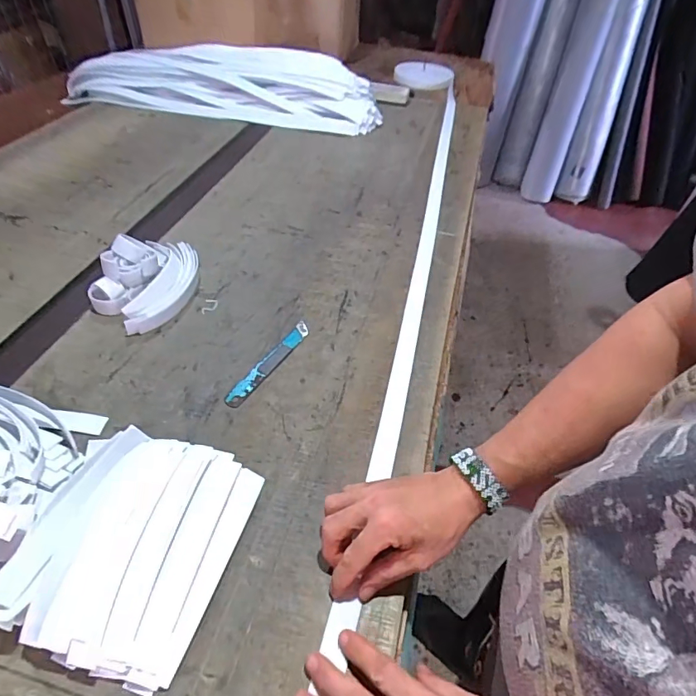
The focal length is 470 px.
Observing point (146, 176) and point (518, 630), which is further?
point (146, 176)

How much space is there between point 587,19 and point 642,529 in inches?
100.00

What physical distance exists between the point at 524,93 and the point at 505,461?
7.605ft

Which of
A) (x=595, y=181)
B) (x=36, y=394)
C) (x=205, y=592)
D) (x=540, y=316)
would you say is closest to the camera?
(x=205, y=592)

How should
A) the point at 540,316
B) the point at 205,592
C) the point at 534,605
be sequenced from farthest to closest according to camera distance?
the point at 540,316
the point at 205,592
the point at 534,605

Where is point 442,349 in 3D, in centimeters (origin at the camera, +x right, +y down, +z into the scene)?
(13.3, 0.2, 66.3)

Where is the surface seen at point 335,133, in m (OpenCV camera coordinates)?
(-0.029, -0.524, 1.146)

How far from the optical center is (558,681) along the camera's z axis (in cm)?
26.2

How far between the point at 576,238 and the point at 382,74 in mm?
1318

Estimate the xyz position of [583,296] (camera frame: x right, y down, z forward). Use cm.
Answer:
(102.7, -22.6, 203.9)

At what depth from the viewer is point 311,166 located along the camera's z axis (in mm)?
1029

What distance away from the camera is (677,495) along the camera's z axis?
0.209 m

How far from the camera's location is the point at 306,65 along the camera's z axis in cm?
112.9

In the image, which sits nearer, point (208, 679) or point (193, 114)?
point (208, 679)

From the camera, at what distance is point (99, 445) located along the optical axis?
1.632 ft

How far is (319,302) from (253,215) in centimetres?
28.2

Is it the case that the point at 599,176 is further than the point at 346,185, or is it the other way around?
the point at 599,176

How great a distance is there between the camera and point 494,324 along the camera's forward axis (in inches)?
74.27

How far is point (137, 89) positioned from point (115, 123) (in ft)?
0.468

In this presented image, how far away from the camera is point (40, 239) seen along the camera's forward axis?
2.605 ft

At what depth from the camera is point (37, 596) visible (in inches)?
14.92

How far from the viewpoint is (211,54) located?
4.004ft

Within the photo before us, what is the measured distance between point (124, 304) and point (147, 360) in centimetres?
11.0
